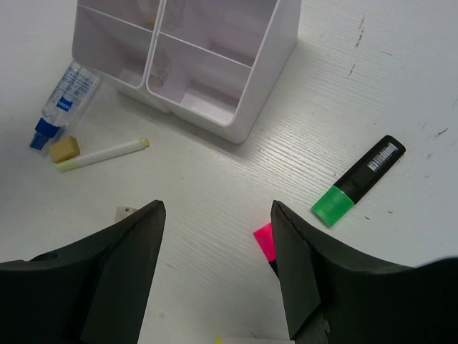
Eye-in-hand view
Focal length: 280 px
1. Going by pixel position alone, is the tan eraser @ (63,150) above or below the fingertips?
above
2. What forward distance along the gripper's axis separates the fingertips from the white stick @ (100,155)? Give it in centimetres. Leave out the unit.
15.2
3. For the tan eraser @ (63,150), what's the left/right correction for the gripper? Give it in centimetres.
left 19.9
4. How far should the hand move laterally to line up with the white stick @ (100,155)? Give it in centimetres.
left 15.2
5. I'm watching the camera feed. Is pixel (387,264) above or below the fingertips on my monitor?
below
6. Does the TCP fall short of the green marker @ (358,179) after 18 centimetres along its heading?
no
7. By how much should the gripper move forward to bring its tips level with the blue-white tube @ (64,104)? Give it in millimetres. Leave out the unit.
196
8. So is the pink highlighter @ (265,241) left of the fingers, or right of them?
right
